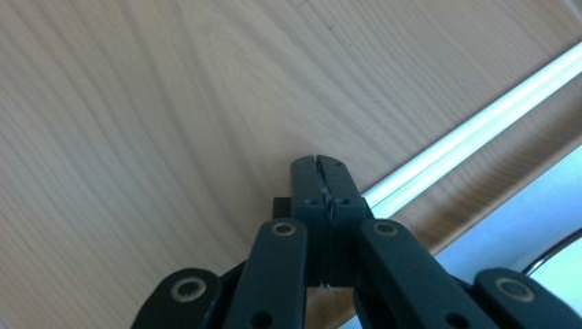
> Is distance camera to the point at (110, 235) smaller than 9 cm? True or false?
false
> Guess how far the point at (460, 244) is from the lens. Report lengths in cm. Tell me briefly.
Around 11.4 cm.
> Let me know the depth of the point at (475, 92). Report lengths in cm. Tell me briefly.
Estimated at 11.0 cm.
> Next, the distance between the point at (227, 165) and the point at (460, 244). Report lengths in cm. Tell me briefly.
~9.4 cm
